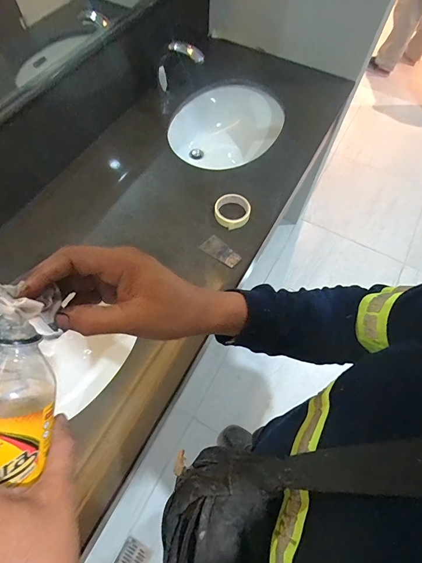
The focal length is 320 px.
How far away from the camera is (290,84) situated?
4.155ft

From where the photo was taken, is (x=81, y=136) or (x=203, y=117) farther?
(x=203, y=117)

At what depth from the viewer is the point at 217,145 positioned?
1.23 meters

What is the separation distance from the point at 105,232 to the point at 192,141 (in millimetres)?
590

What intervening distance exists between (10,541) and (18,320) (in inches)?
5.17

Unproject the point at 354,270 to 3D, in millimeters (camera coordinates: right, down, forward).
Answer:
(811, -61, 1835)

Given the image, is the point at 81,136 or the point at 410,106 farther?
the point at 410,106

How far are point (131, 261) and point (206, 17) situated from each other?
4.241 ft

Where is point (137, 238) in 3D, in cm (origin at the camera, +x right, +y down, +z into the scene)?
(-18.2, -10.7, 80.0)

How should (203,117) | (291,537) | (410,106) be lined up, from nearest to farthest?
1. (291,537)
2. (203,117)
3. (410,106)

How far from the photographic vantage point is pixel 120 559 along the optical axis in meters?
1.19

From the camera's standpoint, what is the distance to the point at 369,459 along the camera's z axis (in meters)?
0.23

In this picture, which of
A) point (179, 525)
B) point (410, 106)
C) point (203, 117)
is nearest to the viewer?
point (179, 525)

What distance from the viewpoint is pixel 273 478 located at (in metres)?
0.28

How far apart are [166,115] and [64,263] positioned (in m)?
1.02

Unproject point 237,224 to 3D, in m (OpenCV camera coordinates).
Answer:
(0.067, -0.144, 0.821)

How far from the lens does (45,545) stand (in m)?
0.20

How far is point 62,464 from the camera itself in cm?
23.9

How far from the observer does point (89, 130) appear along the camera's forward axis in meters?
0.93

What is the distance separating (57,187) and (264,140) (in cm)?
73.4

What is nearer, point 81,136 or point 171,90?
point 81,136

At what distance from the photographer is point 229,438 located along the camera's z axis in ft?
4.38

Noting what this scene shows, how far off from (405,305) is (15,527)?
1.194ft
